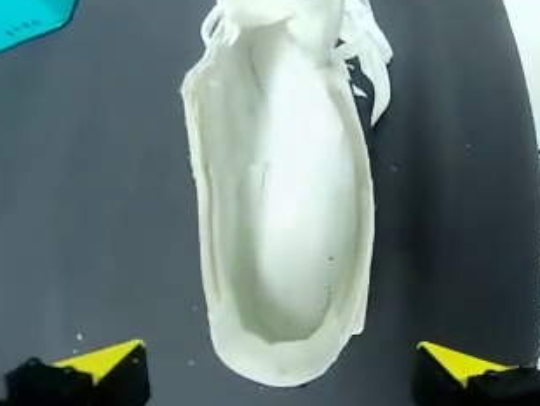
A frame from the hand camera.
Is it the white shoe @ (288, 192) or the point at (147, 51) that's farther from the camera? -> The point at (147, 51)
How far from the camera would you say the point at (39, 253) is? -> 11in
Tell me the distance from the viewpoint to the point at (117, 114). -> 11in
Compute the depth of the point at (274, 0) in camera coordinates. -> 5in
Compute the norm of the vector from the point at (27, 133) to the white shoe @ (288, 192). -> 11in
